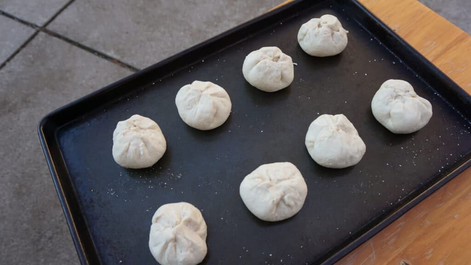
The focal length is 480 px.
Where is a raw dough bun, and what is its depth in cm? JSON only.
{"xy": [274, 191], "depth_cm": 47.9}
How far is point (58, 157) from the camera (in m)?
0.516
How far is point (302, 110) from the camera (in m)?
0.554
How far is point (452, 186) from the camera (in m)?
0.502
